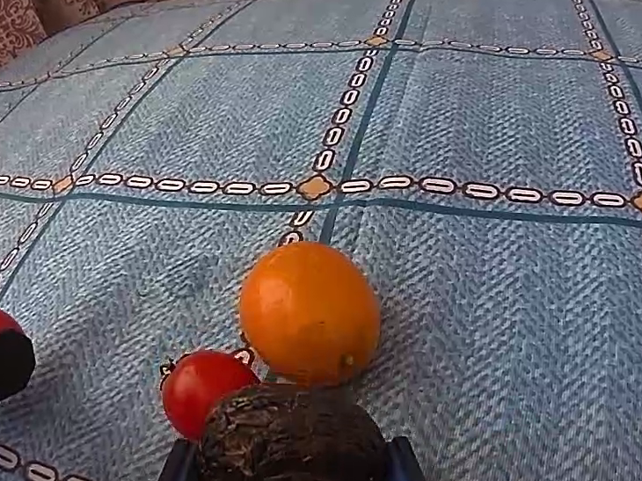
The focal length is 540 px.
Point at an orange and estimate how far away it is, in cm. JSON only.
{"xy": [308, 311], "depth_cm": 13.5}
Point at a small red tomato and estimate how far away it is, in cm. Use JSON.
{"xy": [200, 379], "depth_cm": 13.5}
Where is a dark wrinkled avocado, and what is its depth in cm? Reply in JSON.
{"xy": [288, 458], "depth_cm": 10.3}
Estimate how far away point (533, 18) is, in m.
0.275
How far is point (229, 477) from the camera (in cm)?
10.6
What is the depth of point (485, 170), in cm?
18.9
